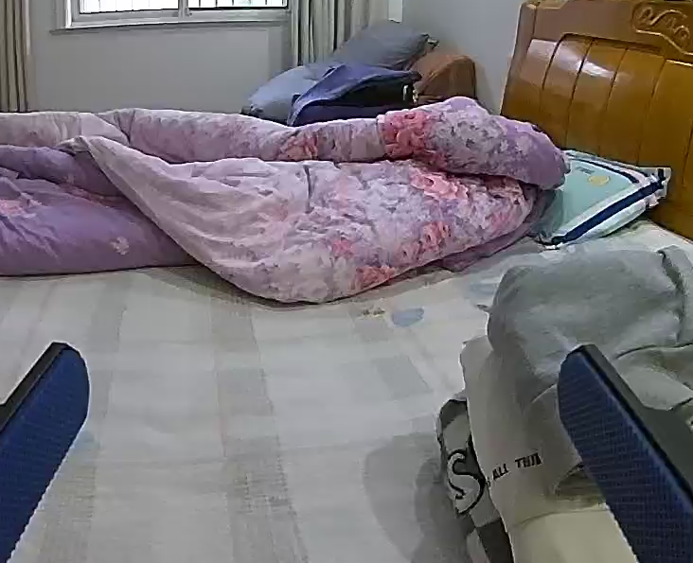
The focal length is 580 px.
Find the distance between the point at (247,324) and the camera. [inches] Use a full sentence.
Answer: The point at (247,324) has a depth from the camera of 37.7 inches.
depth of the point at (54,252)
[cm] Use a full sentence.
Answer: The point at (54,252) appears at a camera distance of 103.9 centimeters.
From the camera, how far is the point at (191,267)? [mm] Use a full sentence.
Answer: Relative to the camera, the point at (191,267) sits at a depth of 1132 millimeters.
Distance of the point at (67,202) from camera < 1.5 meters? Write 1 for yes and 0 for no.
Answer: 1
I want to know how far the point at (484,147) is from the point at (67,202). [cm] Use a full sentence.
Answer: The distance of the point at (484,147) from the point at (67,202) is about 89.8 centimeters.
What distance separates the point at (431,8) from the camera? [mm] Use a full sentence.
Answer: Looking through the camera, the point at (431,8) is about 2942 millimeters away.
